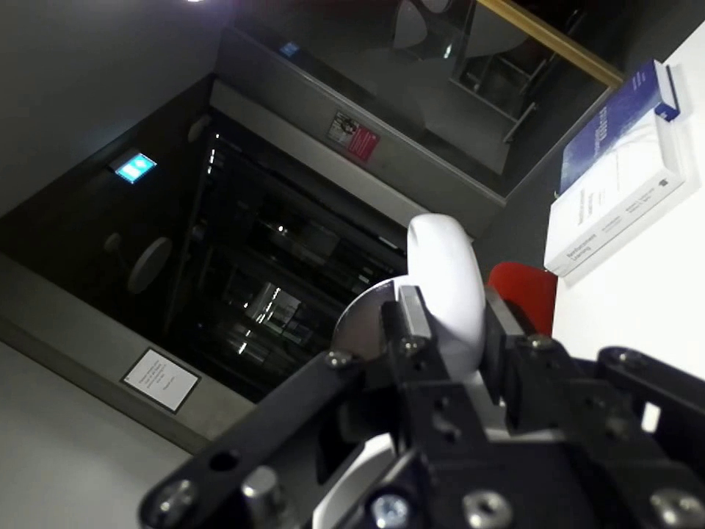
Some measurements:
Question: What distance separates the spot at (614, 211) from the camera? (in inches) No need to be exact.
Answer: 29 inches

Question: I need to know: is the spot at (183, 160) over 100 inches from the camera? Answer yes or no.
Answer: Yes

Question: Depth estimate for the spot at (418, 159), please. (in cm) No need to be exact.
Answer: 440 centimeters

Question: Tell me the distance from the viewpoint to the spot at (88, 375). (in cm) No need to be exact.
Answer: 242 centimeters

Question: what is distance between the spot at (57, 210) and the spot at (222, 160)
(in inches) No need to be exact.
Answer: 84 inches

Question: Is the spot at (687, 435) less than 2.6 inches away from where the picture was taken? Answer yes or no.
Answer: No

